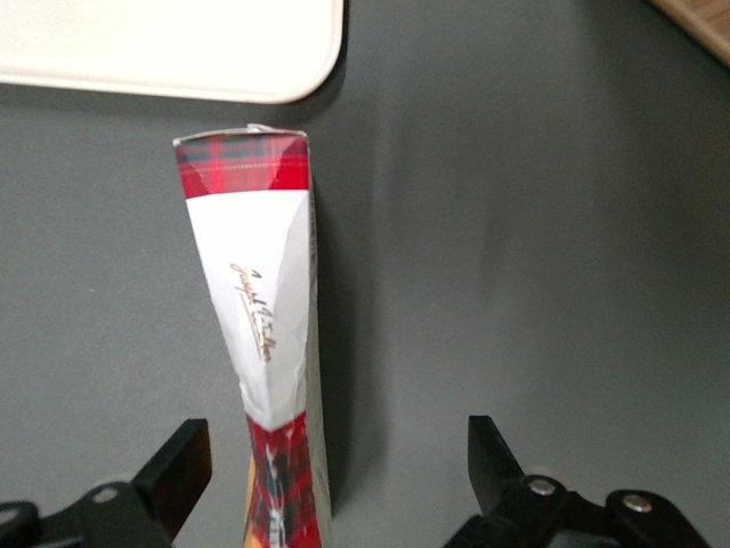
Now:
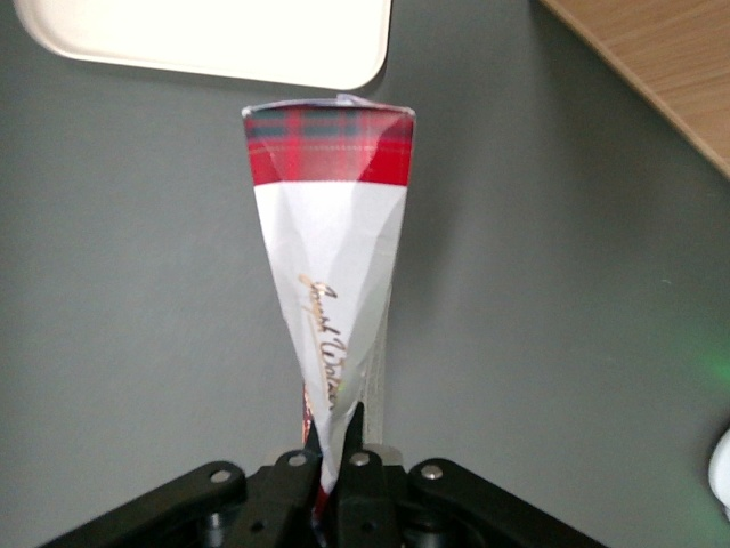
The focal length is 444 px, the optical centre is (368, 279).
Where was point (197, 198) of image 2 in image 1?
[50, 286]
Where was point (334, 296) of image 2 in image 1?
moved
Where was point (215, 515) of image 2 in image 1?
on the gripper
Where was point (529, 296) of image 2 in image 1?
[596, 420]
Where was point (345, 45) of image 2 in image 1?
[277, 37]
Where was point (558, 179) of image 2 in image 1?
[633, 236]
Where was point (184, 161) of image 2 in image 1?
[25, 229]
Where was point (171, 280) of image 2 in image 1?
[12, 417]
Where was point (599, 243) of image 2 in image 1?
[704, 333]
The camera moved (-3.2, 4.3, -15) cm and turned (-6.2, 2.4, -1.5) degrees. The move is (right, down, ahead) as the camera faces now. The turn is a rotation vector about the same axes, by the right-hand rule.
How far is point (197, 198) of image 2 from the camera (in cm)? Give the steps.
Same point in image 1: (50, 286)
Lens distortion: small
Corrected for the turn = (50, 286) rotated by (6.2, -2.4, 1.5) degrees = (20, 228)
Parallax in x = 20 - 197 = -177 px
Pixels from centre = 20 - 368 = -348 px
Depth = (focal length · move right - pixels from centre · move ahead) / parallax = (444 · (-3.2) - (-348) · (-15)) / (-177) = (-1420.8 - 5220) / (-177) = -6640.8 / (-177) = 37.5 cm
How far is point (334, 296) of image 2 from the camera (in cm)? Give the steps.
Same point in image 1: it moved, so can't triangulate
Estimated depth ≈ 11.5 cm
